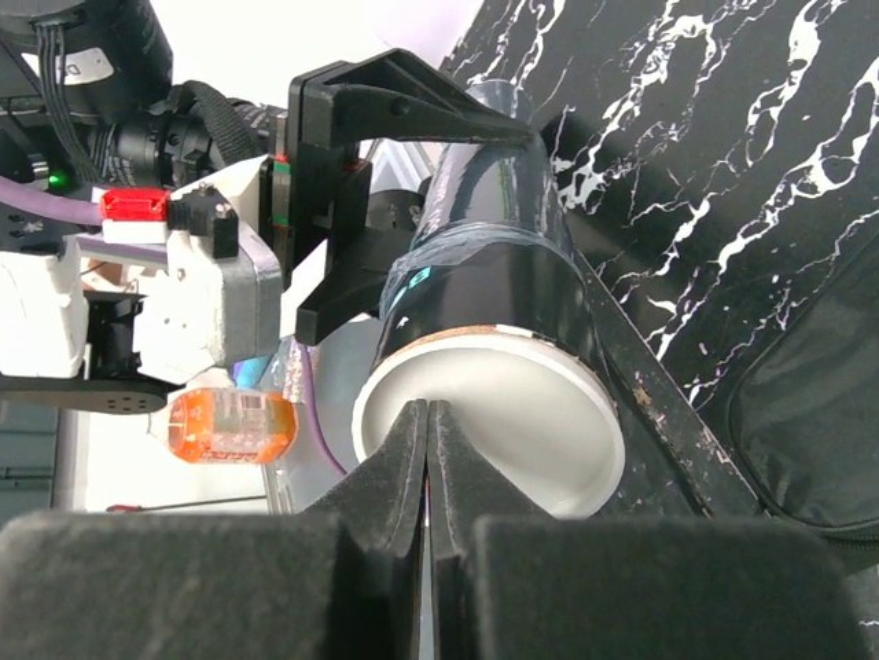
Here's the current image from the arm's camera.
Query: What's the overall length of the orange bottle?
A: 15.6 centimetres
B: 25.4 centimetres
Result: A
Query: Need depth of the round white lid from the camera.
A: 9.2 centimetres
B: 14.0 centimetres
Result: B
Query: Measure the width of the orange bottle from the image.
A: 19.1 centimetres
B: 9.4 centimetres
C: 6.6 centimetres
D: 13.4 centimetres
Result: B
Query: Distance of the orange bottle from the lens?
A: 74.8 centimetres
B: 224.6 centimetres
C: 129.6 centimetres
Result: A
Query: distance from the round white lid @ column 533, row 409 to the bag @ column 872, row 404?
A: 10.1 centimetres
B: 20.6 centimetres
Result: B
